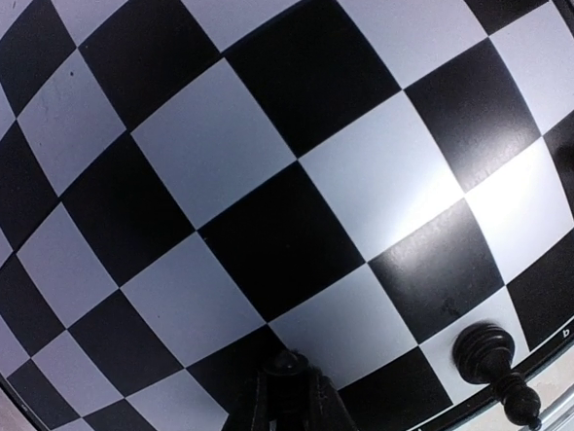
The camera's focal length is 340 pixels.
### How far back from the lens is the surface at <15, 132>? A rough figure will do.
8 centimetres

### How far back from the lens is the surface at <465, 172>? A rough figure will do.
8 centimetres

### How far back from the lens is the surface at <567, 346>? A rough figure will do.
9 centimetres

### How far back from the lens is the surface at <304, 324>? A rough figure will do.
9 centimetres

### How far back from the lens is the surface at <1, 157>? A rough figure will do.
9 centimetres

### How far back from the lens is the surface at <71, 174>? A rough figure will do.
9 centimetres

